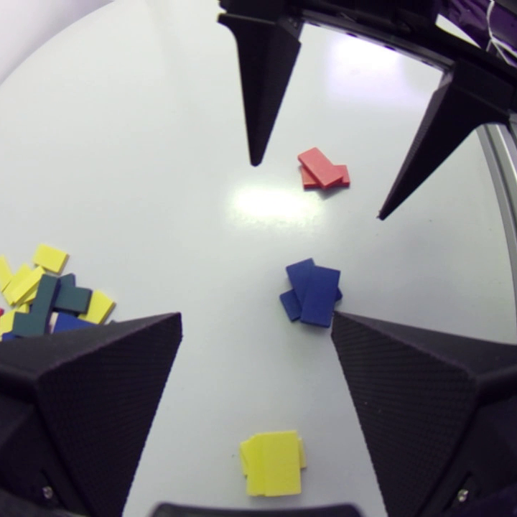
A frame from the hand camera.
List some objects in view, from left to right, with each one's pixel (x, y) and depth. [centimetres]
yellow block: [19, 292], 24.0 cm
yellow block: [53, 260], 26.4 cm
blue block: [65, 322], 22.4 cm
yellow block: [100, 306], 23.9 cm
yellow block: [272, 462], 15.6 cm
blue block: [292, 306], 22.8 cm
blue block: [299, 273], 23.3 cm
red block: [313, 160], 28.3 cm
blue block: [319, 301], 22.0 cm

